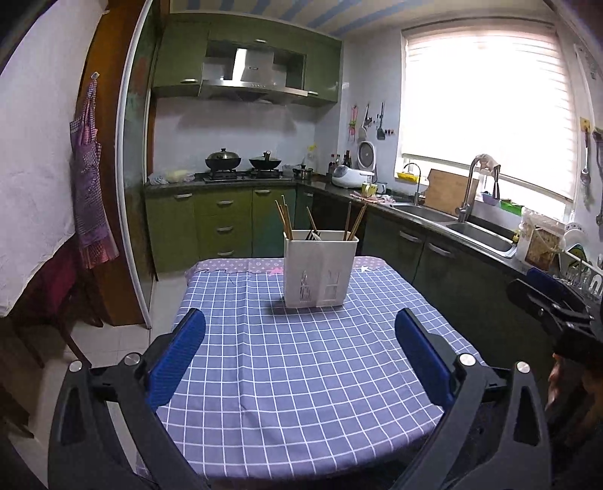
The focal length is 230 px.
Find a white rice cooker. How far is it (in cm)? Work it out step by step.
Position in the image: (352, 175)
Edge pixels: (332, 174), (371, 183)
Apparent size = √((371 − 332)² + (183 − 174)²) = 40 px
Actual size ≈ 32.1 cm
Distance from the camera = focal length × actual size ÷ apparent size = 230 × 32.1 ÷ 40 = 184.6 cm
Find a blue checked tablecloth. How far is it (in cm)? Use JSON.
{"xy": [302, 377], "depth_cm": 32.1}
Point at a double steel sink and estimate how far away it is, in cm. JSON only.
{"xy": [479, 234], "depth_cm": 97.8}
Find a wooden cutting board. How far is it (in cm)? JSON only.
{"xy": [450, 189], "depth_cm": 124.6}
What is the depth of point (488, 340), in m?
0.65
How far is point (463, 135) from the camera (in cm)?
112.2
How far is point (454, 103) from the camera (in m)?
1.10
